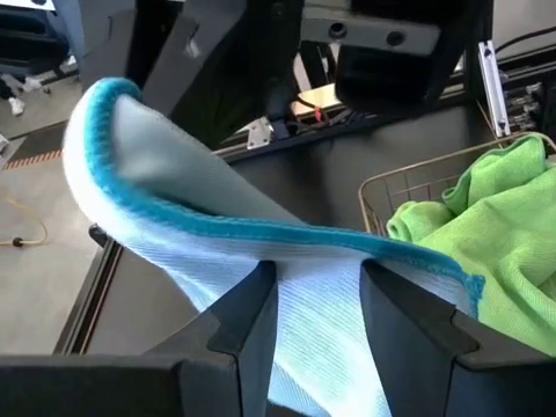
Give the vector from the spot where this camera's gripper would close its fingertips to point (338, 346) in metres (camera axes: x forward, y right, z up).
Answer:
(0.006, 0.006, -0.023)

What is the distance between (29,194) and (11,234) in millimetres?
426

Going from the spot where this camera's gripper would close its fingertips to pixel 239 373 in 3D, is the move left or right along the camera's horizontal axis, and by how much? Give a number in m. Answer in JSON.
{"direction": "left", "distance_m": 0.019}

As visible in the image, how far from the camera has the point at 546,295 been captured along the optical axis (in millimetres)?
315

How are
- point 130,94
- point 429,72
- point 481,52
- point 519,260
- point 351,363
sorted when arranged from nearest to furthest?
point 130,94
point 351,363
point 429,72
point 519,260
point 481,52

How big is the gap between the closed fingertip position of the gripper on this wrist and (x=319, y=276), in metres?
0.002

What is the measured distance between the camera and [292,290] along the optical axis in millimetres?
110

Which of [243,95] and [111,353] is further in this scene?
[111,353]

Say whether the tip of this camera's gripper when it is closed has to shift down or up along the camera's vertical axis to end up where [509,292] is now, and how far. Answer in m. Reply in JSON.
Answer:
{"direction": "down", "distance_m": 0.056}

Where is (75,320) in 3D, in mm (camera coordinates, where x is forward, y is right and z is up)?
(667, -359, -199)

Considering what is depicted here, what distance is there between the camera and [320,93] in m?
0.840

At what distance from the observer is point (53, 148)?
3364 millimetres

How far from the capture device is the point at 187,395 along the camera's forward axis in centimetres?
3.7

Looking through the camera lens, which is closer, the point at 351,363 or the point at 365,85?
the point at 351,363

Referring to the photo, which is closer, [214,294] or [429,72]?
[214,294]

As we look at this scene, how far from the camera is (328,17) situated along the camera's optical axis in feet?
0.417

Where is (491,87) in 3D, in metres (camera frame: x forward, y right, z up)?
(0.593, 0.343, 0.194)

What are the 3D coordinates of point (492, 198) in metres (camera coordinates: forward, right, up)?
(0.393, 0.229, 0.011)

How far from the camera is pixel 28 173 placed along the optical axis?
3.248 meters

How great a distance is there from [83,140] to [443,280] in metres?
0.098

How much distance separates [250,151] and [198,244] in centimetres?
71.7

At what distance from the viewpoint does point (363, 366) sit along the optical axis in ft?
0.381

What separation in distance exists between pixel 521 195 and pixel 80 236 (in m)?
2.540

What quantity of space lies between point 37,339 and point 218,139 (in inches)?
92.58

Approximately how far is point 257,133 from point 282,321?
0.717 metres

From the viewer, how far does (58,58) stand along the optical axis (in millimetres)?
157

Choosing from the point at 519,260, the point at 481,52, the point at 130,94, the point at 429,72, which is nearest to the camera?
the point at 130,94
